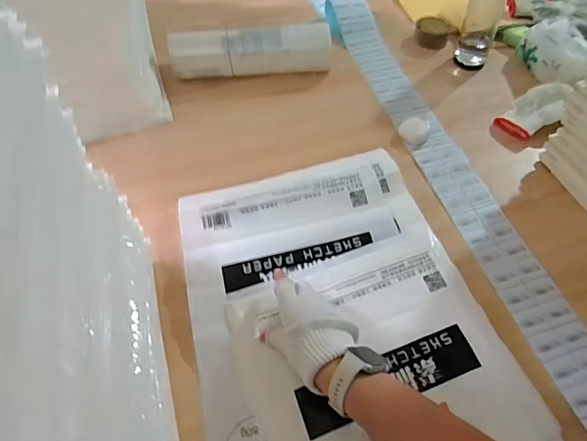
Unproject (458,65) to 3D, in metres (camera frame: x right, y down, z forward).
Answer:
(0.334, -0.313, 0.858)

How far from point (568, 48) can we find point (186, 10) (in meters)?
0.767

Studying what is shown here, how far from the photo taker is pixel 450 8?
94.9 centimetres

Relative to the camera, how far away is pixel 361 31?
2.941 ft

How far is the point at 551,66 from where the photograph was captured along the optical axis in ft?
2.538

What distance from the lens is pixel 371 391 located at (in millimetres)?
409

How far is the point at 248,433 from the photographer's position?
0.494m

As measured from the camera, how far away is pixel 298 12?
0.967 m

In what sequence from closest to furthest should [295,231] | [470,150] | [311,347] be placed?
1. [311,347]
2. [295,231]
3. [470,150]

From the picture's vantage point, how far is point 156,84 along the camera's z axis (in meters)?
0.765

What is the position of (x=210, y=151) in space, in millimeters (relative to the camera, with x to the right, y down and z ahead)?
(-180, -151, 965)

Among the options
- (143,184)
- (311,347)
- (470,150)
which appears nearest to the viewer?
(311,347)

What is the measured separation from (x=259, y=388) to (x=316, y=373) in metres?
0.086

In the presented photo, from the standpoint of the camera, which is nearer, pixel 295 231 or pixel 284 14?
pixel 295 231

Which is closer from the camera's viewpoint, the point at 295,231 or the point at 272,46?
the point at 295,231

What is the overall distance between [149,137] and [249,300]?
1.645 ft

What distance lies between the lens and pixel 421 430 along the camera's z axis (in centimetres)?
37.5

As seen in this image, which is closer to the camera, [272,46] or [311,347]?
[311,347]

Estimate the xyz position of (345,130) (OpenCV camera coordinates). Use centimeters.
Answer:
(11.0, -19.1, 92.0)

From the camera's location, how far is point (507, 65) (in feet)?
2.923

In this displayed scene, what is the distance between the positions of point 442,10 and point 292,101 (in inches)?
15.98

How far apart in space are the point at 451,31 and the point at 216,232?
25.48 inches

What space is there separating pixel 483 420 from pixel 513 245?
0.241m
